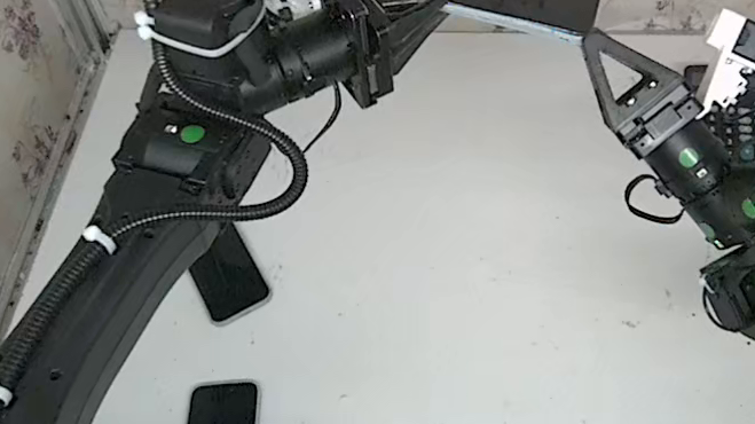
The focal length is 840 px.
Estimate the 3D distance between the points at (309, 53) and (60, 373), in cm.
26.8
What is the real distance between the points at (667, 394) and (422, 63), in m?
0.477
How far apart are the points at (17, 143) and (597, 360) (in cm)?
77.0
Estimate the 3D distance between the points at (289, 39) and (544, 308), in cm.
49.9
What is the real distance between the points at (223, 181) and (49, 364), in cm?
15.2
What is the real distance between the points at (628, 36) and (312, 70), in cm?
75.6
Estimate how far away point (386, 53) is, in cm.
63.4
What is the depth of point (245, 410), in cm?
86.7
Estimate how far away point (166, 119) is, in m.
0.559
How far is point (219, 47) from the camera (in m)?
0.532
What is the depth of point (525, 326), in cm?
94.2
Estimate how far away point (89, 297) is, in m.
0.463
